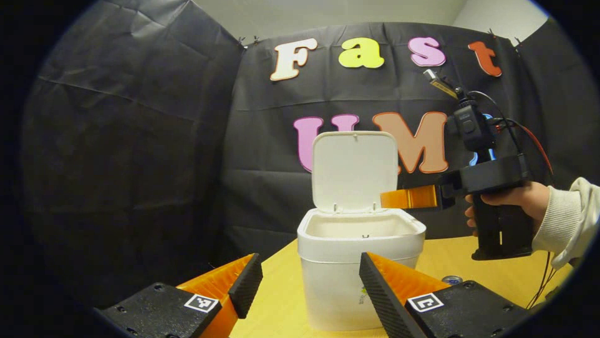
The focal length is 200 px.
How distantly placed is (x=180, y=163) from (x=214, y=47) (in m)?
0.683

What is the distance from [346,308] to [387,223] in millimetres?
228

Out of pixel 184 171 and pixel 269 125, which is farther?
pixel 269 125

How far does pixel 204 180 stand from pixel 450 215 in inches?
44.99

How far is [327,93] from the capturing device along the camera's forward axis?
2.812 feet

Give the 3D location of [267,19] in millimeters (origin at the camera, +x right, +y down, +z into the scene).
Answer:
(-390, -1798, 1502)

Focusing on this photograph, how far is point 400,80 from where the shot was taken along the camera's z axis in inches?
28.73

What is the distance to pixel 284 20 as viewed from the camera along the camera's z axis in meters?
1.424

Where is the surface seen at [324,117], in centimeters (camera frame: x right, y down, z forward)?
(10.8, -26.4, 86.3)

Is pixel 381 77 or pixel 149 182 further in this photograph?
pixel 381 77

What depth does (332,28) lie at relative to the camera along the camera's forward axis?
2.835 ft

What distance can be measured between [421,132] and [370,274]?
0.789 metres

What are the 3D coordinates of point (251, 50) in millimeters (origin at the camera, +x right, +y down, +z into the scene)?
(-333, -873, 1048)

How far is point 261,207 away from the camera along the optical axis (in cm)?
98.7

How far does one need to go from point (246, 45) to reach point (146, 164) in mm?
1092

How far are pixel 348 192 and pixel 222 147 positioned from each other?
79.2 cm

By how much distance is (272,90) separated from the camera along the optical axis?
0.965m

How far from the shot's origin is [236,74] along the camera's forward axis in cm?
102.6

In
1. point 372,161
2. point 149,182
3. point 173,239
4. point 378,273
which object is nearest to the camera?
point 378,273

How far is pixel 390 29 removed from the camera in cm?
72.9

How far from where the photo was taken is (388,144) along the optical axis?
384mm

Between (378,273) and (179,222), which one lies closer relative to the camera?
(378,273)

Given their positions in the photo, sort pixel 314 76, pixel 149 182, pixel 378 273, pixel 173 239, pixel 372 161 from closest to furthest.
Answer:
pixel 378 273 → pixel 372 161 → pixel 149 182 → pixel 173 239 → pixel 314 76
